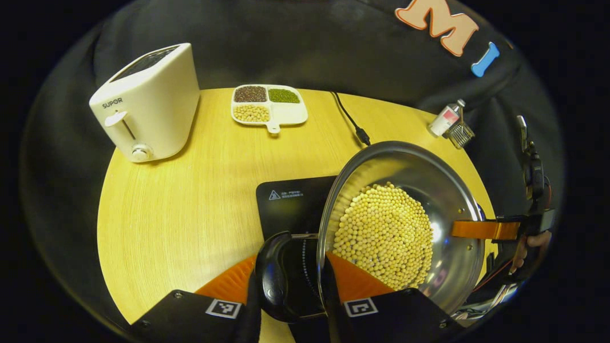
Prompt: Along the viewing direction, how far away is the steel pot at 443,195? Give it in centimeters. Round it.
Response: It's roughly 21 cm from the lens.

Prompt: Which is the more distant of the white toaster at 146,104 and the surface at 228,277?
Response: The white toaster at 146,104 lies farther out.

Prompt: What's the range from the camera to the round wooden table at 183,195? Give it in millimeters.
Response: I'd say 200 mm.

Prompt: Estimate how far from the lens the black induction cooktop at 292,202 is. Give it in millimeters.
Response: Depth: 205 mm.

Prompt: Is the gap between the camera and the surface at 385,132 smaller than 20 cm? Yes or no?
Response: No.

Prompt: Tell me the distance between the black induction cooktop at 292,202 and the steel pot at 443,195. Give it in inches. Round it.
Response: The distance is about 8 in.

